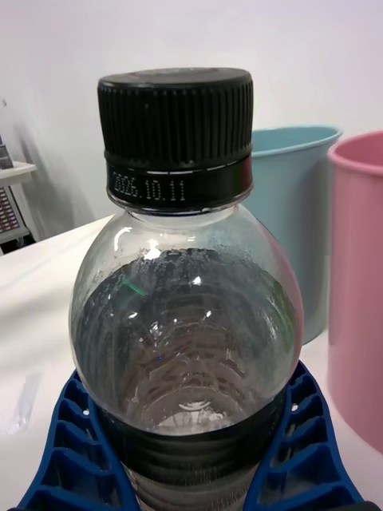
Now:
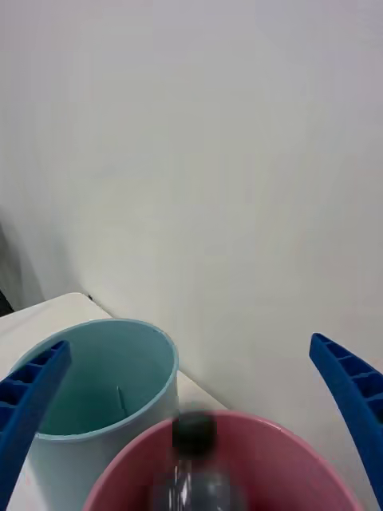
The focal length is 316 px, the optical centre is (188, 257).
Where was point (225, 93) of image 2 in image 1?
out of view
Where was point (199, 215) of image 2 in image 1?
[312, 36]
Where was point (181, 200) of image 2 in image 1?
[289, 28]
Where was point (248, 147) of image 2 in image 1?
out of view
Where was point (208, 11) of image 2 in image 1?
out of view
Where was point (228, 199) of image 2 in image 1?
out of view
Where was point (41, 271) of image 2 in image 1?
[98, 203]
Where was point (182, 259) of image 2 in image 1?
[285, 102]
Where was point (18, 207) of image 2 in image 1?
[70, 142]
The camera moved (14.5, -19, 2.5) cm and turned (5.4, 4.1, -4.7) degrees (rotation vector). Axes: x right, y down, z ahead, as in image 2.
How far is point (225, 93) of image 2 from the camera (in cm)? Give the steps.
Same point in image 1: out of view, so can't triangulate
Depth by eye ≈ 34.4 cm
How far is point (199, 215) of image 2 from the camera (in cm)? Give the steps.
Same point in image 1: (312, 36)
Lens distortion: too large to triangulate
Depth by eye ≈ 43.6 cm
